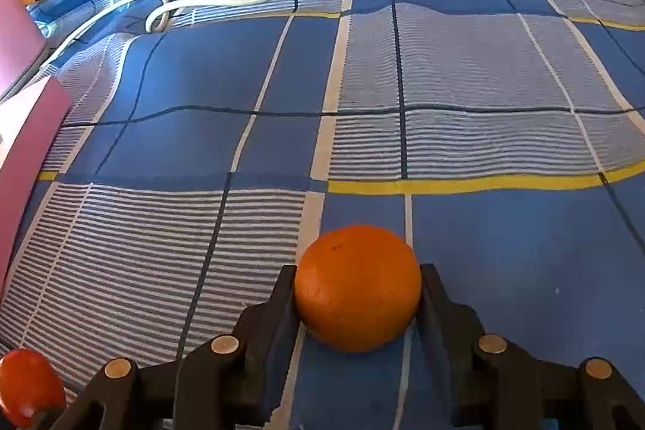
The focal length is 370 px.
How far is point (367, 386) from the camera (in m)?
0.101
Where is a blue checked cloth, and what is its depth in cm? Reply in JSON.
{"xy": [607, 171], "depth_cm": 14.4}
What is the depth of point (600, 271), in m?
0.114
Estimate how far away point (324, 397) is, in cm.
10.0
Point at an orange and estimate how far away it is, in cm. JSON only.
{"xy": [356, 289], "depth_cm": 9.6}
